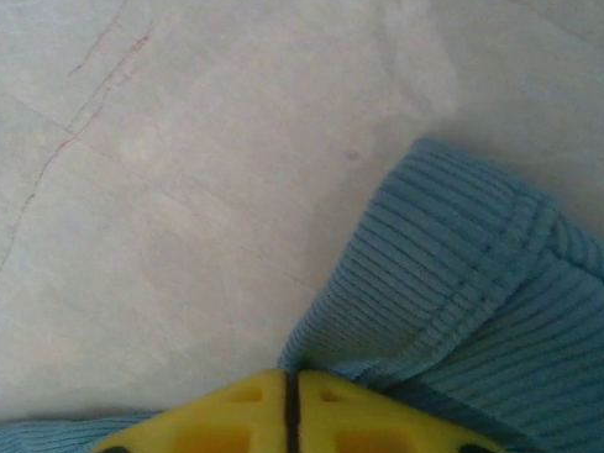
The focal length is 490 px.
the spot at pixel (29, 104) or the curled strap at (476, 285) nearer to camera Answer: curled strap at (476, 285)
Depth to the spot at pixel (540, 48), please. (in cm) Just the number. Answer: 6.3
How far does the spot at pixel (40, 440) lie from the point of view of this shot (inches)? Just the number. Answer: 5.8
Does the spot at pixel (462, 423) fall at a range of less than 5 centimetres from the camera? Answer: Nope
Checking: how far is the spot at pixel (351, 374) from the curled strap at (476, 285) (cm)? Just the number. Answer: 2.8
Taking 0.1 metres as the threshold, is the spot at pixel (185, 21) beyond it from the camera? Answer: Nope
